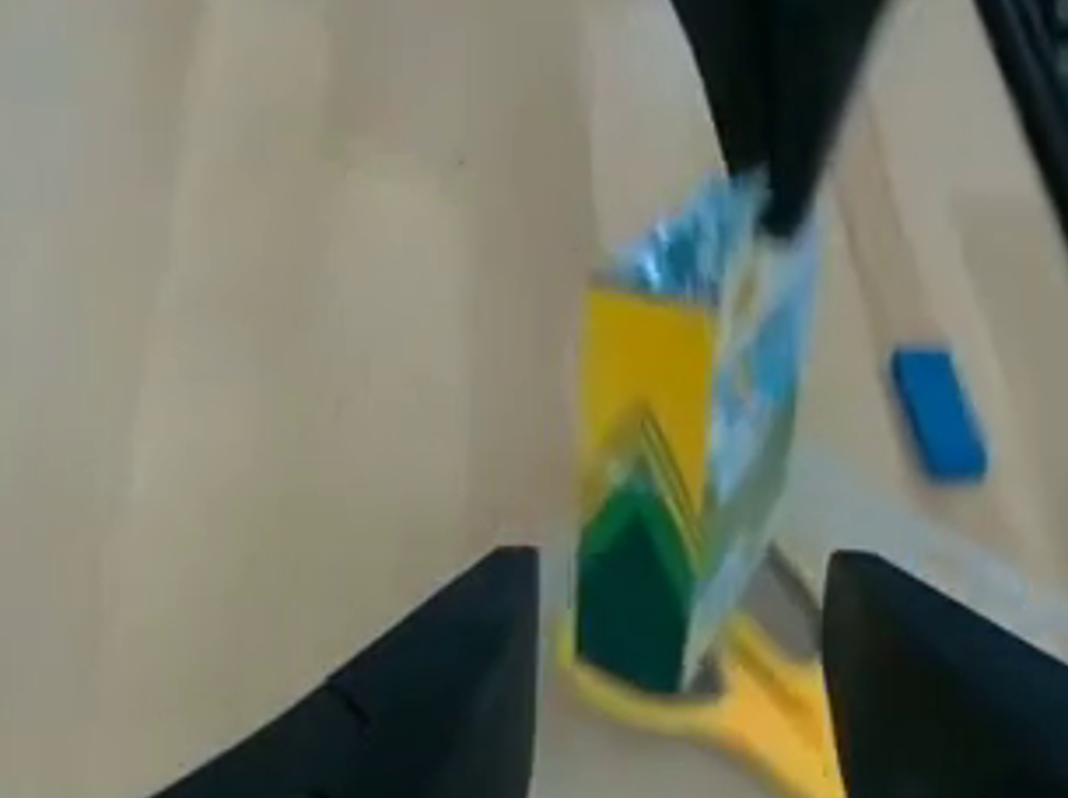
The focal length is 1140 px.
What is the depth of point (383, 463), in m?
0.332
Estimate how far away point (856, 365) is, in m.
0.387
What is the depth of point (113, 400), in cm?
32.6
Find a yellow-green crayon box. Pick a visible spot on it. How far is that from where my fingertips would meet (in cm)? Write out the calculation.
Where the fingertips would meet: pixel (686, 608), depth ≈ 11.0 cm
Yellow-green crayon box: pixel (698, 299), depth ≈ 21.3 cm
Forward = object depth − fingertip depth = 21.3 − 11.0 = 10.3 cm
Right of the fingertips ≈ 1.2 cm
Down from the fingertips ≈ -4.0 cm
Distance = √(forward² + right² + down²) = √(10.3² + 1.2² + (-4.0)²) = 11.1 cm
